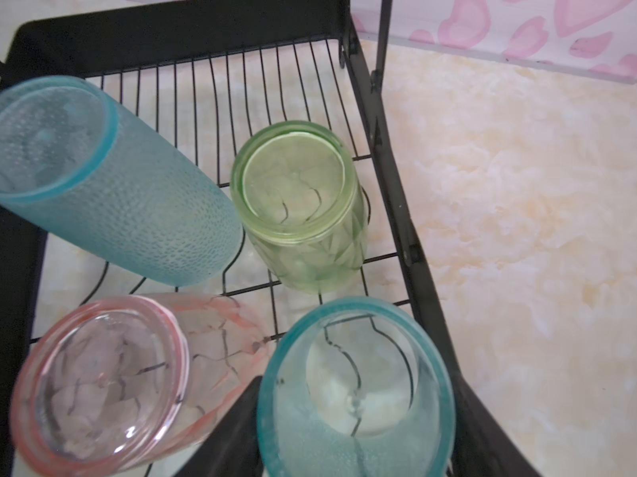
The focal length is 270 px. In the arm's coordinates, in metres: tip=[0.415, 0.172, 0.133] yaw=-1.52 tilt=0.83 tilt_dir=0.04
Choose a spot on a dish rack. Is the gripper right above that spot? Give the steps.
Dish rack: at (166, 55)
Spot straight below the gripper: (352, 368)
Offset right in the picture: about -0.191 m
Offset up in the picture: about 0.267 m
Picture right, in the arm's axes = (cos(yaw), sin(yaw)) = (cos(-1.52), sin(-1.52)) = (0.051, -0.999)
Picture up, in the arm's axes = (-sin(yaw), cos(yaw)) = (0.999, 0.051)
Move = offset right * picture right + offset up * picture up = -0.191 * (0.051, -0.999) + 0.267 * (0.999, 0.051) = (0.257, 0.204) m
New position = tip + move = (0.415, 0.172) + (0.257, 0.204) = (0.672, 0.376) m
Distance to move = sqrt(0.257^2 + 0.204^2) = 0.328 m
Lined up (within 0.02 m)? 0.328 >= 0.02, so no
